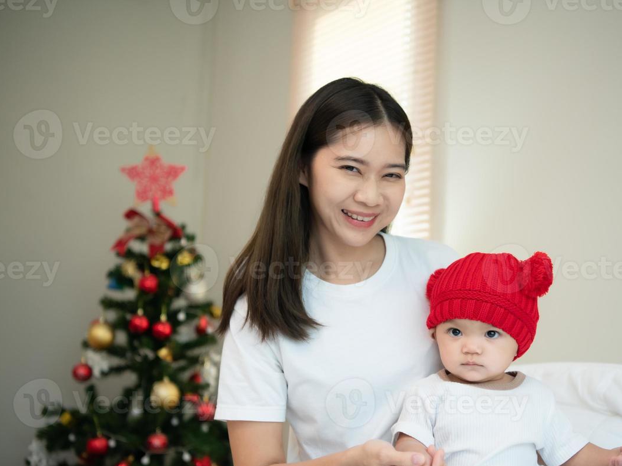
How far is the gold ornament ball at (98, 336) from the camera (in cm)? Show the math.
Endpoints: (99, 319), (99, 349)
Real size ≈ 13.0 cm
Apparent size = 349 - 319 = 30 px
Focal length ≈ 630 px
Depth = focal length × real size / apparent size = 630 × 13.0 / 30 = 273.0 cm
